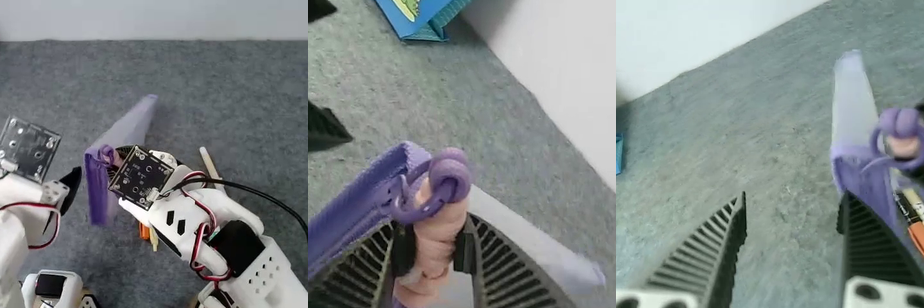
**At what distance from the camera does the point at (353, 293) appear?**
roughly 9.1 cm

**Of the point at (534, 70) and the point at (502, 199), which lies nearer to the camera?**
the point at (502, 199)

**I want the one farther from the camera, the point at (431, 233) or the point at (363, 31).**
the point at (363, 31)

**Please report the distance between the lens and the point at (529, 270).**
roughly 9.9 cm

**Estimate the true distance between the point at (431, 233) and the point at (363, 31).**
roughly 44.6 cm

